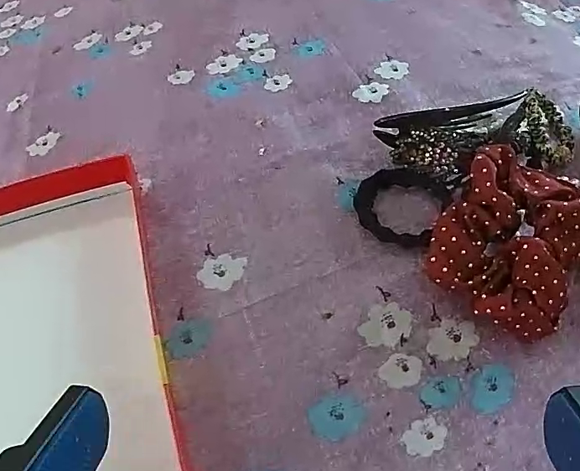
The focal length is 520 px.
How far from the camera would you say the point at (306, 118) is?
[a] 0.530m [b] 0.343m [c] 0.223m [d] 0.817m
b
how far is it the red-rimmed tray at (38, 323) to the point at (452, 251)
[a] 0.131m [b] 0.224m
b
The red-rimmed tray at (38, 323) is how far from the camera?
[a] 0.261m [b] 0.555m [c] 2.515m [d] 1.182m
a
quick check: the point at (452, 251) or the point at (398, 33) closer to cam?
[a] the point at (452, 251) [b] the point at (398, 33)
a
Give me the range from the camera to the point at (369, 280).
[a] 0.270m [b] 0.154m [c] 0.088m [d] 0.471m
a
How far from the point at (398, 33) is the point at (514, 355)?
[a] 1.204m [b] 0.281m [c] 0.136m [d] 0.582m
b
